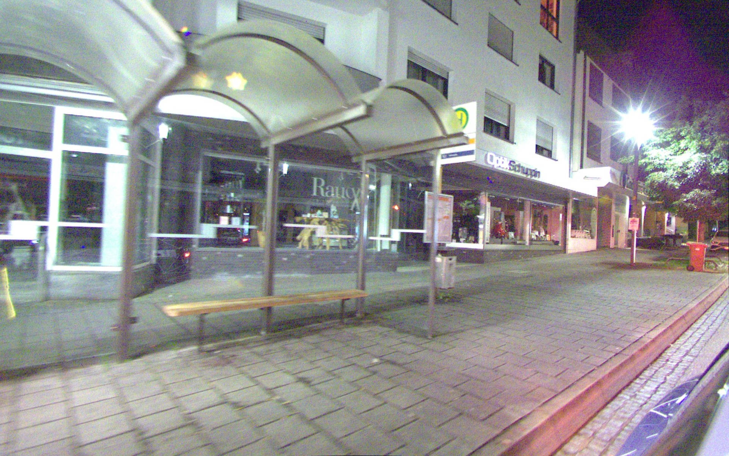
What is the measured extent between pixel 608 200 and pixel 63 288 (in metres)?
26.2

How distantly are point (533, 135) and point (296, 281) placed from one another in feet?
39.5

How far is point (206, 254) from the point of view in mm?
8373

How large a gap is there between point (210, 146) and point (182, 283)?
2.94 meters

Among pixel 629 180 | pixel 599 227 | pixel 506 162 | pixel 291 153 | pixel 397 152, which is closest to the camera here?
pixel 397 152

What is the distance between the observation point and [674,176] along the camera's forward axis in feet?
45.2

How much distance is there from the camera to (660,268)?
39.5ft

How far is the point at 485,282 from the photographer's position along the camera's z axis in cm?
880

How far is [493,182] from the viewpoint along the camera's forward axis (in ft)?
44.5

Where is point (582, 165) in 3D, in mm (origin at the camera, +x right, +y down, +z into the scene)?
(10742, -2679, 18147)

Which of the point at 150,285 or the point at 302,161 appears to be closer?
the point at 150,285

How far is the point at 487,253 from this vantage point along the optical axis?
1333 centimetres

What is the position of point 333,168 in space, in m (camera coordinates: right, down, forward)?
(-0.69, -1.42, 10.09)

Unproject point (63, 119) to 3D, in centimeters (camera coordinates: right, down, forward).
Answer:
(-482, -163, 613)

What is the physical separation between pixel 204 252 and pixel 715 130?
16.9 metres

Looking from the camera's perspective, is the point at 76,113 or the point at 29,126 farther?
the point at 29,126

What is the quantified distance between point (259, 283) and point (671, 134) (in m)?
16.2

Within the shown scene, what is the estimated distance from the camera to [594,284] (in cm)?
849

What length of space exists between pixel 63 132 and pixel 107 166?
56.4 inches

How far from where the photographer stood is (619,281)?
30.1 ft

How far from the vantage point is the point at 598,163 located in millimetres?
19404

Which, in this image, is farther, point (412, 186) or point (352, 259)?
point (412, 186)

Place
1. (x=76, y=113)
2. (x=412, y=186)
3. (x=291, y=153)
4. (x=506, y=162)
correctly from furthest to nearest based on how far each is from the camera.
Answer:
(x=412, y=186) → (x=506, y=162) → (x=291, y=153) → (x=76, y=113)
